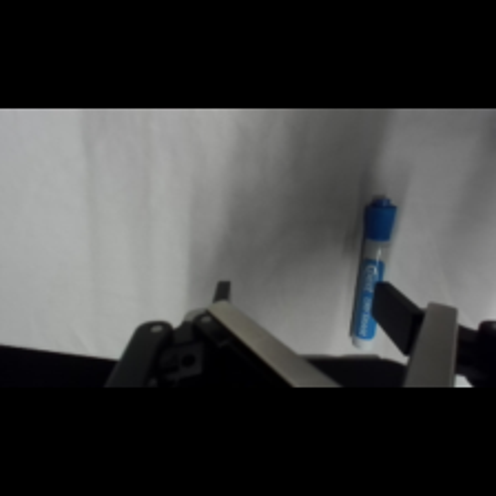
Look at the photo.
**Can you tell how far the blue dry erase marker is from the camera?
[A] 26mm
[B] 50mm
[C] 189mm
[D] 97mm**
[C]

